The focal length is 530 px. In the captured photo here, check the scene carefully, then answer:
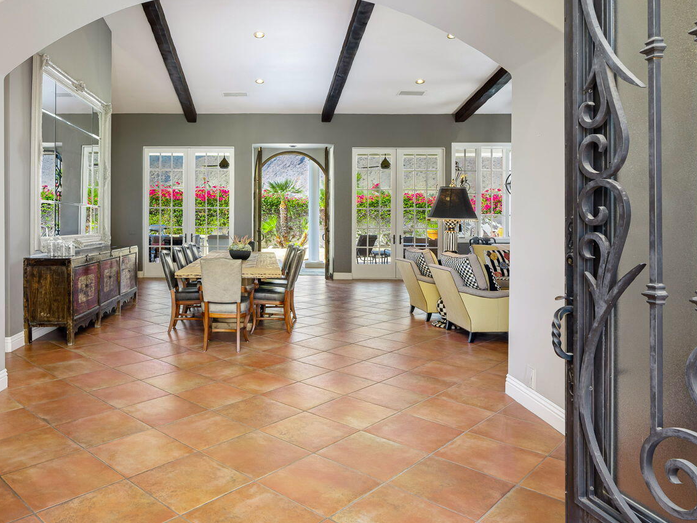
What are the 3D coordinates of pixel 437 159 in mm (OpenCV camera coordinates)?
(1710, -2124, 11046)

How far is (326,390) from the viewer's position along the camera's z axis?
3.95 metres

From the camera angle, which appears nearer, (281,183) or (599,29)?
(599,29)

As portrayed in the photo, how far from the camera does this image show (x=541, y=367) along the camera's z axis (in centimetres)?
361

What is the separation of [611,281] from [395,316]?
18.5 ft

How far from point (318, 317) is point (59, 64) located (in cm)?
426

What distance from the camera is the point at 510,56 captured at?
3466 millimetres

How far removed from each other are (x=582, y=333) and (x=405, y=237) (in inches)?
372

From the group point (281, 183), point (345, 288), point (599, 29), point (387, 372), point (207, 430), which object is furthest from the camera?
point (281, 183)

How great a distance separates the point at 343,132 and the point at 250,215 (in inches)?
101

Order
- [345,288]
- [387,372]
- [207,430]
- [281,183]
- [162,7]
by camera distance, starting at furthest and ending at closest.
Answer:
[281,183] > [345,288] > [162,7] > [387,372] > [207,430]

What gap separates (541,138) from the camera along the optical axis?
346cm

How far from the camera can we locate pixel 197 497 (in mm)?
2346

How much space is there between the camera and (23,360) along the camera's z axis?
416 centimetres

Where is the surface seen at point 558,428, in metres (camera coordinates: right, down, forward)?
(1.19, 0.96, 3.44)

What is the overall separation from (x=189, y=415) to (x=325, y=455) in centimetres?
96

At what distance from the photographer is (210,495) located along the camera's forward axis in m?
2.37

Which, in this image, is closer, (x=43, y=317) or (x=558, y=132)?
(x=558, y=132)

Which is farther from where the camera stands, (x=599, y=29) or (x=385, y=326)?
(x=385, y=326)

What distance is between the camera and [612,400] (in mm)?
1690

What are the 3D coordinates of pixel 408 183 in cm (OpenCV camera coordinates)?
(112, -163, 1102)

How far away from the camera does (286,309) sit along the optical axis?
235 inches

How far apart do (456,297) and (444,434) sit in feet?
8.67
